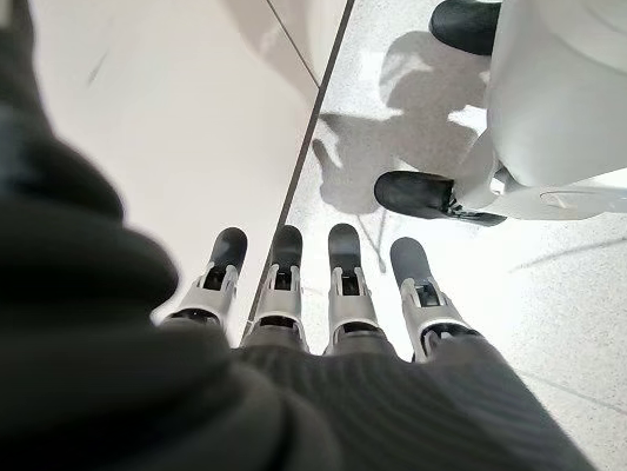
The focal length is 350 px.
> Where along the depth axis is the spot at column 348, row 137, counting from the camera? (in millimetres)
542 mm.
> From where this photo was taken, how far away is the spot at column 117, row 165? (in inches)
8.1 in.
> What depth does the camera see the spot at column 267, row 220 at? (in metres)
0.462 m.
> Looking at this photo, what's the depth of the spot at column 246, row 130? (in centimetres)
33.8 cm.
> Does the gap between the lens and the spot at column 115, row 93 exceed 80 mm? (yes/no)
Yes.
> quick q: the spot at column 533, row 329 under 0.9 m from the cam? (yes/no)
Yes.
